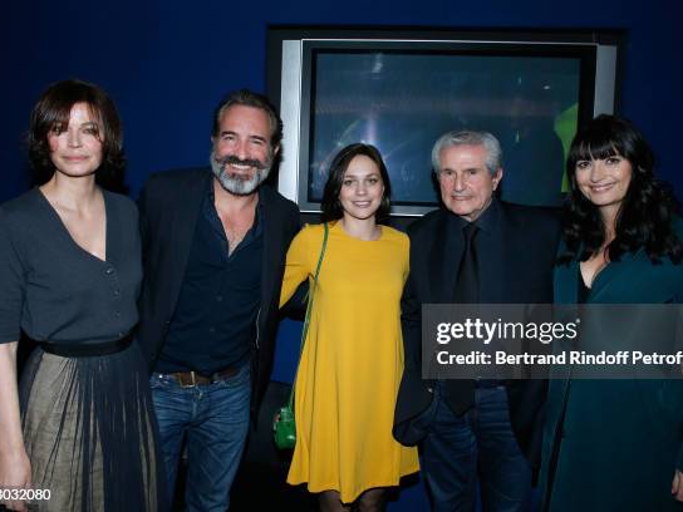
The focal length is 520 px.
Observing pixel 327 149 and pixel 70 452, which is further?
pixel 327 149

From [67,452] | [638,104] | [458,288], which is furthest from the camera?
[638,104]

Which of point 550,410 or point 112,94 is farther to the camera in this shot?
point 112,94

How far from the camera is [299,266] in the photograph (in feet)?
7.47

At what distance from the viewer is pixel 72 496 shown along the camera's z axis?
1.66 metres

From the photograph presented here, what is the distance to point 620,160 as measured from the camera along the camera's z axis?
1765 millimetres

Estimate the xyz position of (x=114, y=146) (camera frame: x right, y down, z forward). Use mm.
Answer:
(-770, -374, 1788)

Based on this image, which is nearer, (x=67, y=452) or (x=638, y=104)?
(x=67, y=452)

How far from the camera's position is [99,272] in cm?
170

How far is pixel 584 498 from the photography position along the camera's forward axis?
183cm

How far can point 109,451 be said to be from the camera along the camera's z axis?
175 cm

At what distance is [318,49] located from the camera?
280 cm

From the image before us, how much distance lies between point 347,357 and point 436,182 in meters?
1.21

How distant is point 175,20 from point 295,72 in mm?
734

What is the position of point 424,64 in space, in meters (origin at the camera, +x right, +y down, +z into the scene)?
(0.45, -1.02, 2.76)

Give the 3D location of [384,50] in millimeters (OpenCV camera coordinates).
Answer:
(231, -1092, 2763)

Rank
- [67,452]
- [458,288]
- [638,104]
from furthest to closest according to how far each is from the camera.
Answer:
[638,104] > [458,288] > [67,452]

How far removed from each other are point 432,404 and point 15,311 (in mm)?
1508

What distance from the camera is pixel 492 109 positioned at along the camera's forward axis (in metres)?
2.74

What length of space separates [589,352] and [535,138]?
1378 millimetres

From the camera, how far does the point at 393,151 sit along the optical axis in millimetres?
2823

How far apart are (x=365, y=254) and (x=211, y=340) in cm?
73

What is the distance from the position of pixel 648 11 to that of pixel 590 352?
198 centimetres
